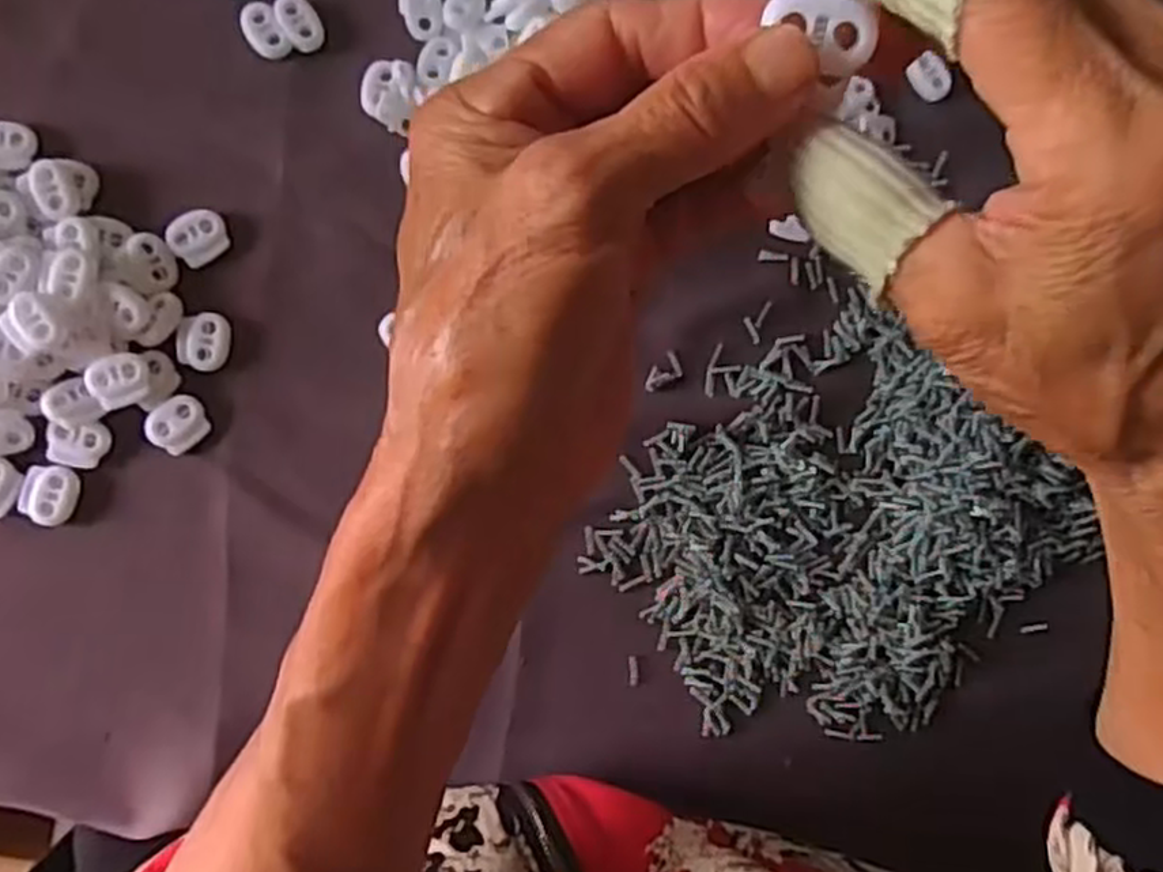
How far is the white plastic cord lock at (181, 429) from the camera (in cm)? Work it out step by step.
Edges: (149, 442), (203, 406)
Actual size ≈ 2.5 cm
Size in the image = √((203 - 149)² + (442 - 406)²) = 65 px
Focal length ≈ 960 px
Distance from the camera = focal length · actual size / size in the image = 960 · 2.5 / 65 = 36.9 cm
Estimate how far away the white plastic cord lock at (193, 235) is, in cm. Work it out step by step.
Edges: (172, 253), (223, 218)
Actual size ≈ 2.4 cm
Size in the image = √((223 - 172)² + (253 - 218)²) = 62 px
Distance from the camera = focal length · actual size / size in the image = 960 · 2.4 / 62 = 37.2 cm
